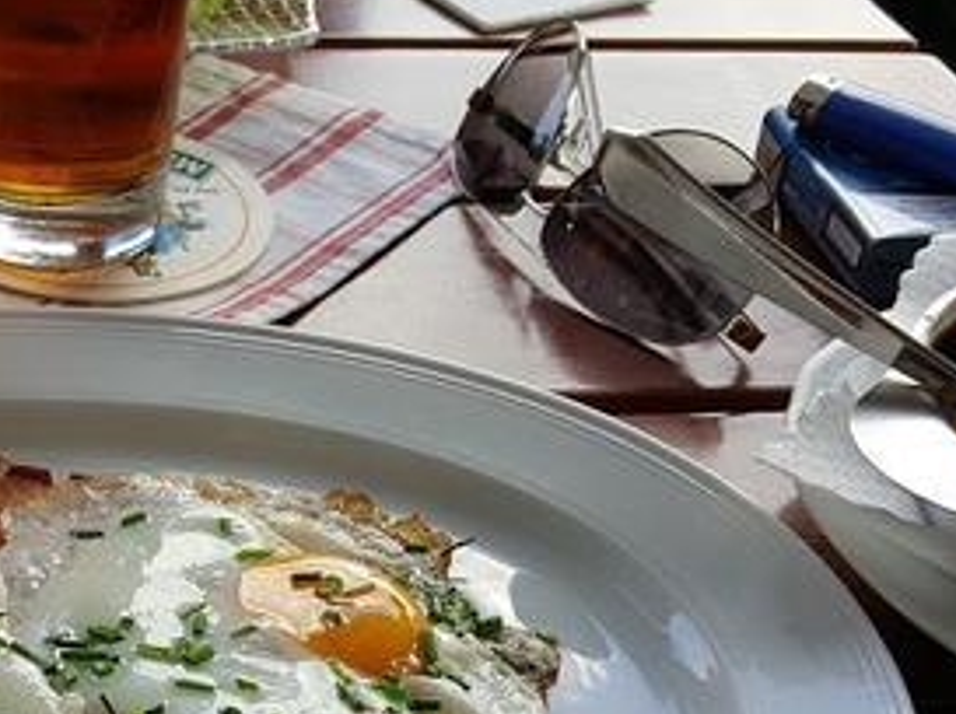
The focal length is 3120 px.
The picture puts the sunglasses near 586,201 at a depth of 0.661 m.
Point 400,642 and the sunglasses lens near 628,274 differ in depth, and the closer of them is point 400,642.
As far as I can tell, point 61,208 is 0.670 m from the camera.
